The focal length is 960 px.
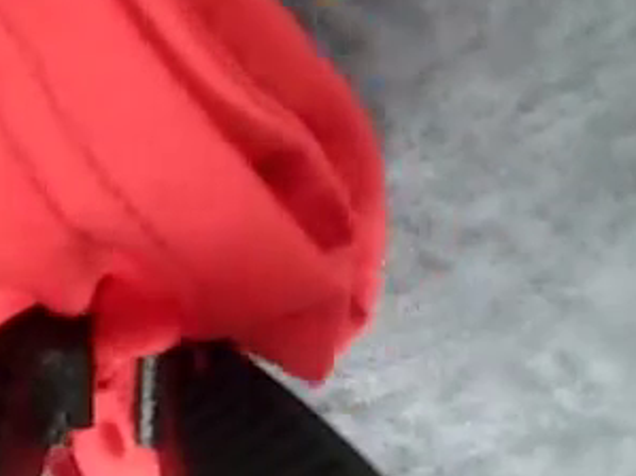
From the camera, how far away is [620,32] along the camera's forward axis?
124 mm

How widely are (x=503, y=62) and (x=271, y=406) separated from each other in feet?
0.169

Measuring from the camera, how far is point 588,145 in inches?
5.17

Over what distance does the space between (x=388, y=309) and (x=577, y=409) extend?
3.4 cm

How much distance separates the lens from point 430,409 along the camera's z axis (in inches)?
6.00

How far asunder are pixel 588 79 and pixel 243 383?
0.188ft

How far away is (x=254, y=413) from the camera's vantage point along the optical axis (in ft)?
0.355

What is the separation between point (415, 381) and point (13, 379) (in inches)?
2.52

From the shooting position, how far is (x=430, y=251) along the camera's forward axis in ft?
0.452

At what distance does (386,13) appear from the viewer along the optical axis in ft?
0.393

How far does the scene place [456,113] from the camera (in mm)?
127

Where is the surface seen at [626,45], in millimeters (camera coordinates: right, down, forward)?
(37, -24, 125)

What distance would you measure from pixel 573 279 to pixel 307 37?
52 millimetres

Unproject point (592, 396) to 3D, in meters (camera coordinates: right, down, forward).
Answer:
(0.040, 0.023, 0.153)

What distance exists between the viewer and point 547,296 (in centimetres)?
14.3

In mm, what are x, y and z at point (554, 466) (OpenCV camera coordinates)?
(36, 35, 160)

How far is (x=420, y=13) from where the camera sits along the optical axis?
12.0 cm
